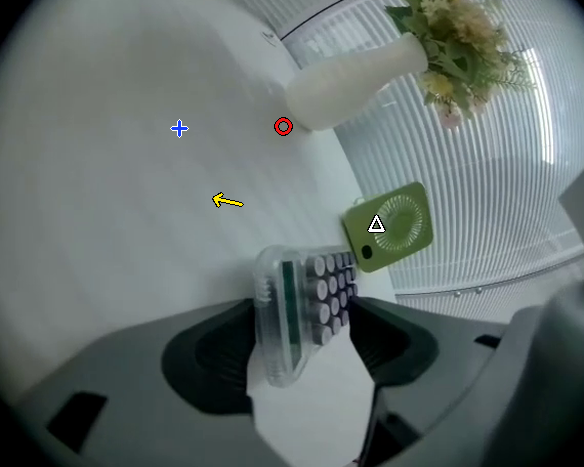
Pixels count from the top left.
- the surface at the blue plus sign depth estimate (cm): 8.4
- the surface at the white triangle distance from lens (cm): 23.8
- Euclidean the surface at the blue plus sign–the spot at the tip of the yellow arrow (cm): 5.9
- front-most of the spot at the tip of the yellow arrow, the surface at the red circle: spot at the tip of the yellow arrow
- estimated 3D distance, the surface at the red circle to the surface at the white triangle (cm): 21.0
